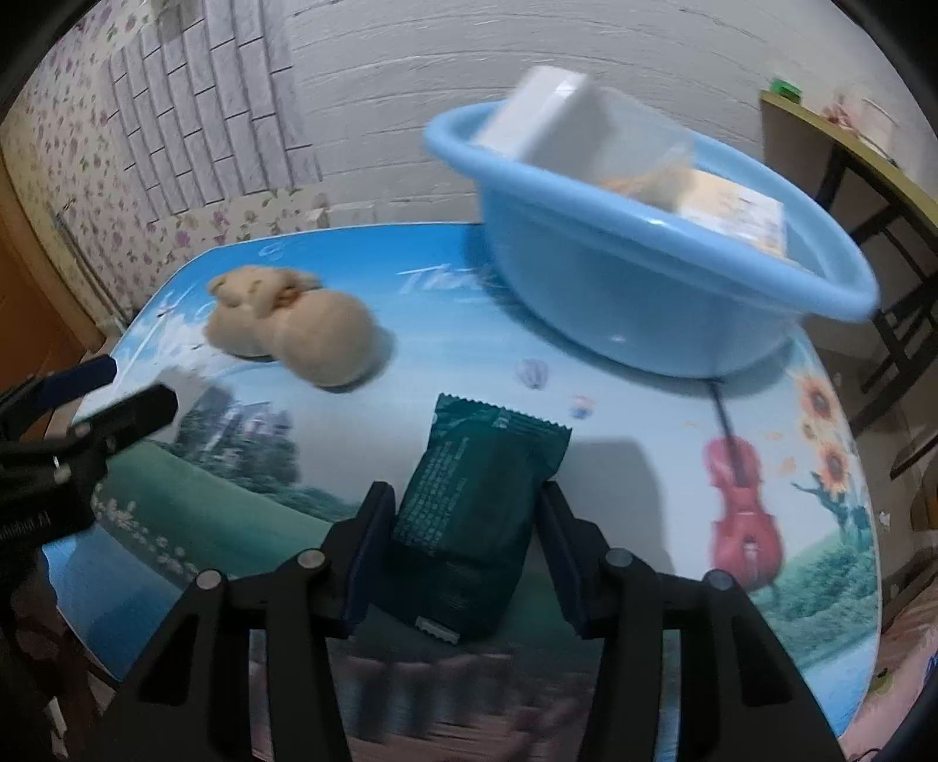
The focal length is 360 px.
1. Would 'it's to the right of the teal snack packet at pixel (x=454, y=559)' be a correct hint for locating the toy in this photo?
A: yes
B: no
B
2. If this shot were printed on clear film and looked at from the front, would the toy appear on the left or right of the teal snack packet at pixel (x=454, y=559)?
A: right
B: left
B
